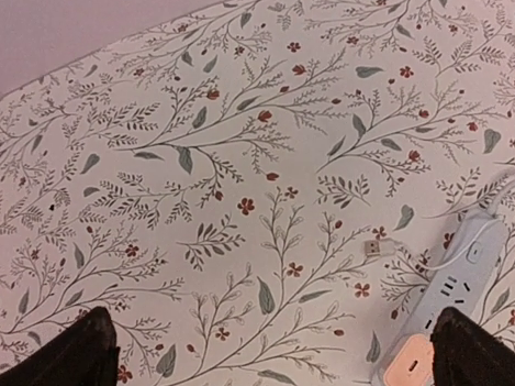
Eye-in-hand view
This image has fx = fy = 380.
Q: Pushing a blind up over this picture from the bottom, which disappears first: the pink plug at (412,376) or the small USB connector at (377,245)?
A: the pink plug
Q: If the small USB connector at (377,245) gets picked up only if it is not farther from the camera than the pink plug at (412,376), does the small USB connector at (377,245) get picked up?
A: no
